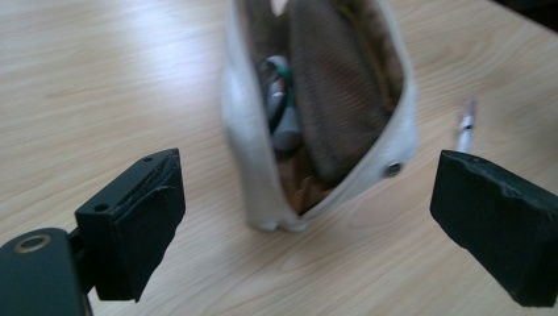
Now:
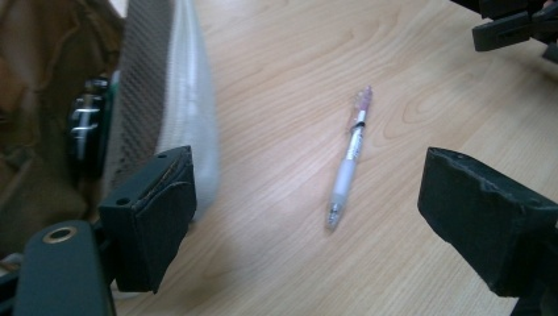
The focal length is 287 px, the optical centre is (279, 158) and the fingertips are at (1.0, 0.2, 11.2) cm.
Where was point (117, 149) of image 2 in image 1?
[310, 115]
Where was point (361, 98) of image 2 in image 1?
[468, 105]
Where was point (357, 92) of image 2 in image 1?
[461, 101]
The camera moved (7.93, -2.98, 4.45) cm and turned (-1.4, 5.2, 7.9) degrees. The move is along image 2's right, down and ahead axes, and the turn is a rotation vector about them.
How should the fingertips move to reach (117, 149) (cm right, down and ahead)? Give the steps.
Match in image 1: (310, 115)
Lens distortion: small
With the camera's turn undone = (310, 115) rotated by (1.4, -5.2, -7.9) degrees = (277, 106)
Parallax in x = 277 - 117 = 160 px
Pixels from centre = 277 - 279 = -2 px
Depth = (focal length · move right - pixels from centre · move ahead) / parallax = (287 · 7.93 - (-2) · 4.45) / 160 = (2275.91 - (-8.9)) / 160 = 2284.81 / 160 = 14.3 cm
Right of the camera = (x - centre x) · depth / focal length = (117 - 279) · 14.3 / 287 = -8.1 cm
Down from the camera = (y - centre y) · depth / focal length = (149 - 158) · 14.3 / 287 = -0.4 cm
Offset = (right, down, depth) - fingertips = (-8.1, -0.4, 14.3) - (1.0, 0.2, 11.2) = (-9.1, -0.6, 3.1) cm
Between the fingers? no
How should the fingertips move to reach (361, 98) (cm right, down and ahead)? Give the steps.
Match in image 1: (468, 105)
Lens distortion: small
With the camera's turn undone = (468, 105) rotated by (1.4, -5.2, -7.9) degrees = (425, 78)
Parallax in x = 425 - 361 = 64 px
Pixels from centre = 425 - 279 = 146 px
Depth = (focal length · move right - pixels from centre · move ahead) / parallax = (287 · 7.93 - 146 · 4.45) / 64 = (2275.91 - 649.7) / 64 = 1626.21 / 64 = 25.4 cm
Right of the camera = (x - centre x) · depth / focal length = (361 - 279) · 25.4 / 287 = 7.3 cm
Down from the camera = (y - centre y) · depth / focal length = (98 - 158) · 25.4 / 287 = -5.3 cm
Offset = (right, down, depth) - fingertips = (7.3, -5.3, 25.4) - (1.0, 0.2, 11.2) = (6.3, -5.5, 14.2) cm
Between the fingers? no
